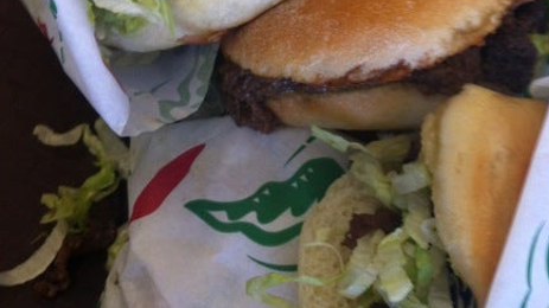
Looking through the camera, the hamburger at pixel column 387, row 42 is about 37 cm away.
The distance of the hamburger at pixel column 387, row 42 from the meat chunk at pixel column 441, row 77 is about 2 cm.
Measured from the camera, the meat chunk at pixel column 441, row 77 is 37 cm away.
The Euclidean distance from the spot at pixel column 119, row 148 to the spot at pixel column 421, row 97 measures 12 cm.
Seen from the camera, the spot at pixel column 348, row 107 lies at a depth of 38 cm.
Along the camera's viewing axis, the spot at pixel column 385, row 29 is 37 cm out.
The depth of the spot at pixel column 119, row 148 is 42 cm.
